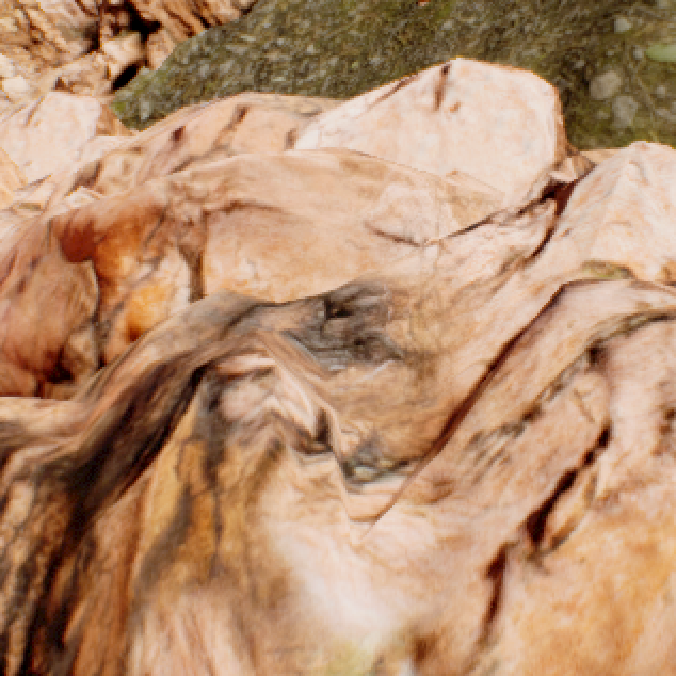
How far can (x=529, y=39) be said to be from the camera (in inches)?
1136

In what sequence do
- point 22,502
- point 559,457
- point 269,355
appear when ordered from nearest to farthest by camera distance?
point 559,457, point 269,355, point 22,502

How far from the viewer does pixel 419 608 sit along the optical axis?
6.23 metres

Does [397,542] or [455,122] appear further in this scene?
[455,122]

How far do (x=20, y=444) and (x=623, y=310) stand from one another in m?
6.88

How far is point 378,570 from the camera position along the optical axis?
21.1ft

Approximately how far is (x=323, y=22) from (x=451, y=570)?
46944mm

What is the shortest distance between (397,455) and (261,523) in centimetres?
180

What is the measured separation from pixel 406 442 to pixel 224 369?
2096 mm

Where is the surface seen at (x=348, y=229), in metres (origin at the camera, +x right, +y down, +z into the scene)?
(0.21, -1.73, 10.53)

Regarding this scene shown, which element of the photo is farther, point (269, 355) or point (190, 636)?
point (269, 355)

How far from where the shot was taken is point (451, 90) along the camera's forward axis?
12.6 m

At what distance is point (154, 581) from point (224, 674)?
0.99 meters

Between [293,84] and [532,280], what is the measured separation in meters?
37.9

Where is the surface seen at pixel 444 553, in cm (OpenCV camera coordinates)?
(100, 187, 640)

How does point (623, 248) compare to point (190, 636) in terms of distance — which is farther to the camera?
point (623, 248)

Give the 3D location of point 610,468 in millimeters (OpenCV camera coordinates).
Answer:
(2396, 1103, 5911)

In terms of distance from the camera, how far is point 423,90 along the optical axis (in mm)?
12894

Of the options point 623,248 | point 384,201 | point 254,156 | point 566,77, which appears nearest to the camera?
point 623,248

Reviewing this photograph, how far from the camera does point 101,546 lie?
7.17 metres

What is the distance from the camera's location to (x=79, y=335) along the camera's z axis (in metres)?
10.3

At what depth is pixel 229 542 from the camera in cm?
639

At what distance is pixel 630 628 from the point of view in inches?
203
